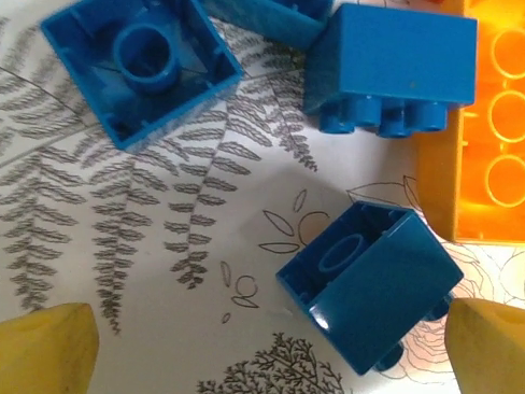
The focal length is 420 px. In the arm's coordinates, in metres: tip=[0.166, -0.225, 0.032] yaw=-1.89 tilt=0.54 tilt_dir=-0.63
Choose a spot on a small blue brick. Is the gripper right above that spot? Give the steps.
Small blue brick: pixel (386, 69)
Spot straight below the gripper: (257, 297)
Gap right in the picture ≈ 0.023 m
Gap up in the picture ≈ 0.054 m
Picture right, in the arm's axes = (cos(yaw), sin(yaw)) = (cos(-1.89), sin(-1.89)) = (-0.314, -0.949)
Picture up, in the arm's axes = (-sin(yaw), cos(yaw)) = (0.949, -0.314)
Move = gap right × picture right + gap up × picture up = 0.023 × (-0.314, -0.949) + 0.054 × (0.949, -0.314) = (0.044, -0.039) m
Target = tip + move = (0.166, -0.225) + (0.044, -0.039) = (0.210, -0.264) m
Distance to move = √(0.044² + (-0.039)²) = 0.059 m
Lined up (within 0.02 m)? 0.059 ≥ 0.02, so no
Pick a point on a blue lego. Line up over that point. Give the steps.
Blue lego: pixel (378, 273)
Spot straight below the gripper: (257, 297)
Gap right in the picture ≈ 0.020 m
Gap up in the picture ≈ 0.012 m
Picture right, in the arm's axes = (cos(yaw), sin(yaw)) = (cos(-1.89), sin(-1.89)) = (-0.314, -0.949)
Picture up, in the arm's axes = (-sin(yaw), cos(yaw)) = (0.949, -0.314)
Move = gap right × picture right + gap up × picture up = 0.020 × (-0.314, -0.949) + 0.012 × (0.949, -0.314) = (0.005, -0.023) m
Target = tip + move = (0.166, -0.225) + (0.005, -0.023) = (0.171, -0.248) m
Distance to move = √(0.005² + (-0.023)²) = 0.024 m
Lined up before moving (within 0.02 m)? 0.024 ≥ 0.02, so no
